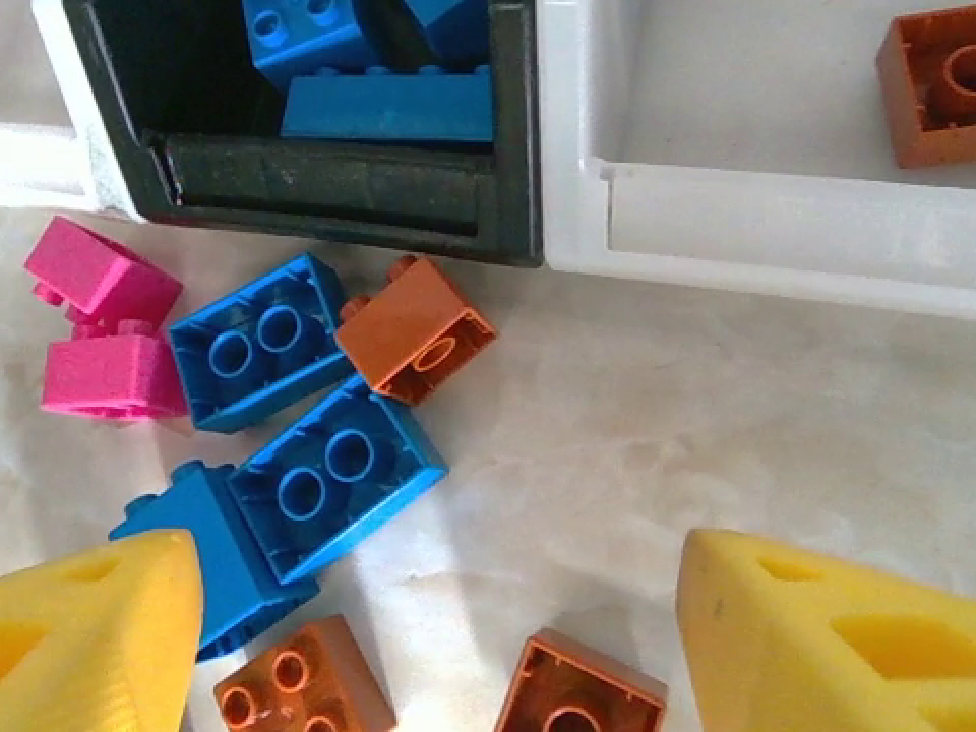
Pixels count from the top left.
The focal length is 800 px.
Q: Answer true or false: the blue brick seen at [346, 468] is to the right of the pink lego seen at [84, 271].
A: true
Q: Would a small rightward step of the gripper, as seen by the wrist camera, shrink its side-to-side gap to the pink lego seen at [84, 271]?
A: no
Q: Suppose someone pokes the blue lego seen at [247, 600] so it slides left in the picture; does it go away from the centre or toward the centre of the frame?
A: away from the centre
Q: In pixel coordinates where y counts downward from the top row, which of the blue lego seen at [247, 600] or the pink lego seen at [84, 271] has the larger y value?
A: the blue lego
